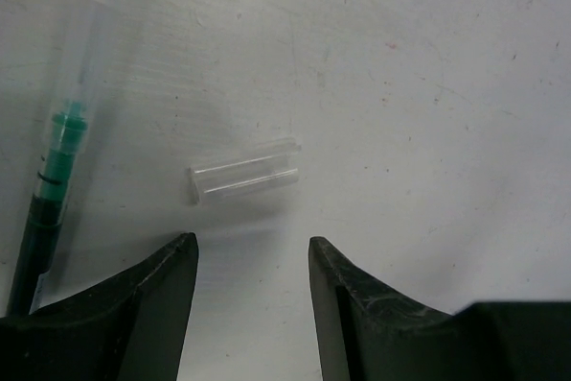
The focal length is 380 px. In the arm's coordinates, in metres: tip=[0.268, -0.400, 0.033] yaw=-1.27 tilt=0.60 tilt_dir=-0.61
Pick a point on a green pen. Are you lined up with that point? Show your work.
Green pen: at (85, 57)
Where the gripper would land, going straight down: (238, 226)
Error right in the image ≈ -0.045 m
Error up in the image ≈ 0.072 m
Image right, in the arm's axes = (cos(yaw), sin(yaw)) = (cos(-1.27), sin(-1.27)) = (0.296, -0.955)
Image up, in the arm's axes = (-sin(yaw), cos(yaw)) = (0.955, 0.296)
Move = error right × image right + error up × image up = -0.045 × (0.296, -0.955) + 0.072 × (0.955, 0.296) = (0.055, 0.064) m
Goal = tip + move = (0.268, -0.400) + (0.055, 0.064) = (0.323, -0.336) m
Length of the move = √(0.055² + 0.064²) = 0.084 m
Lined up (within 0.02 m)? 0.084 ≥ 0.02, so no
